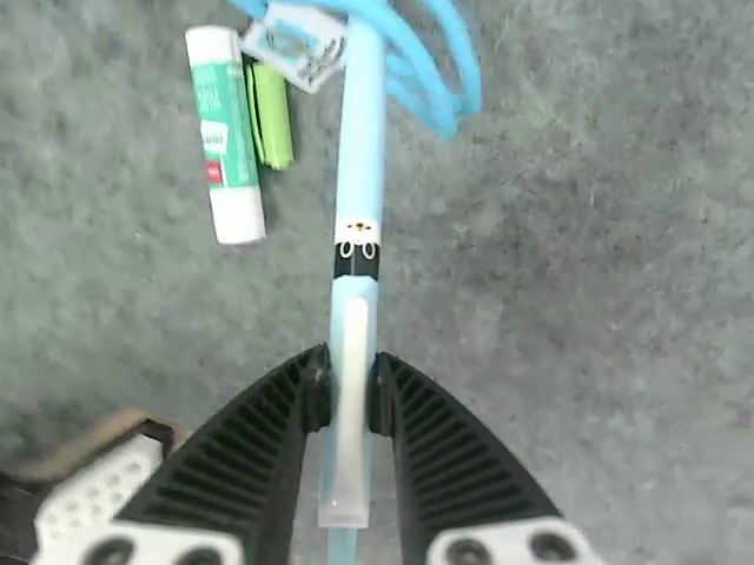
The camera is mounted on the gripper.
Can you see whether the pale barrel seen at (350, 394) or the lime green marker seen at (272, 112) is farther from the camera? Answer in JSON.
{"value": "lime green marker"}
